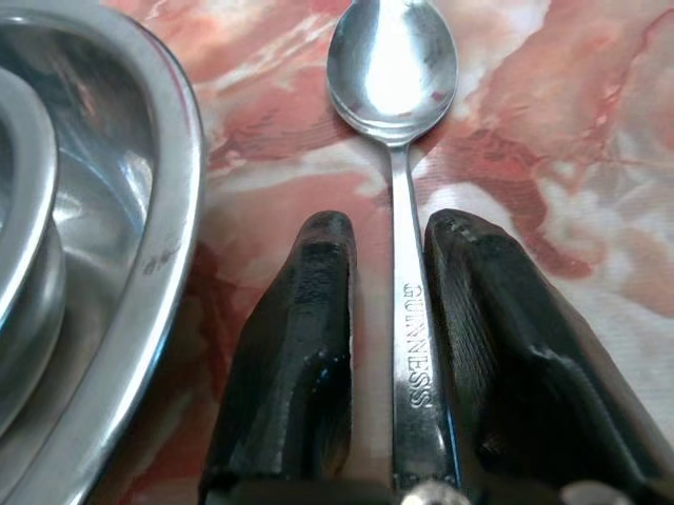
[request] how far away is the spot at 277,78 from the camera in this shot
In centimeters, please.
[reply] 14.5 centimeters
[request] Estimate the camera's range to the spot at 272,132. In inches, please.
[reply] 5.3 inches
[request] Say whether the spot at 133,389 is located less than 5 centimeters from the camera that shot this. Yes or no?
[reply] no
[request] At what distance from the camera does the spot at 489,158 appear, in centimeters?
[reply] 12.1 centimeters
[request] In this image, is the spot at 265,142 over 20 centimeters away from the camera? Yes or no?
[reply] no
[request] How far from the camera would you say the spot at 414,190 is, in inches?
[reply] 4.4 inches
